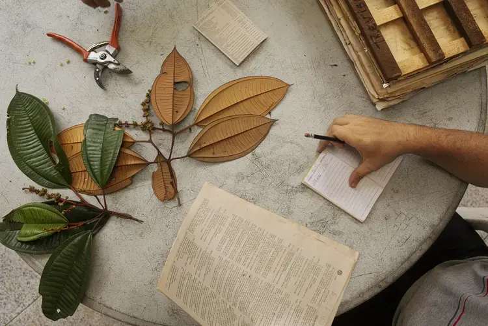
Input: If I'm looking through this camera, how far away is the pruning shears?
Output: 95.1 cm
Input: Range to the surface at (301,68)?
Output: 95.4 cm
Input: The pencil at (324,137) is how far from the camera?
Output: 87.9 cm
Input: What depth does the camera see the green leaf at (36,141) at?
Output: 89.8 cm
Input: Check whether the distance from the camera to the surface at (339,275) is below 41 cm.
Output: No
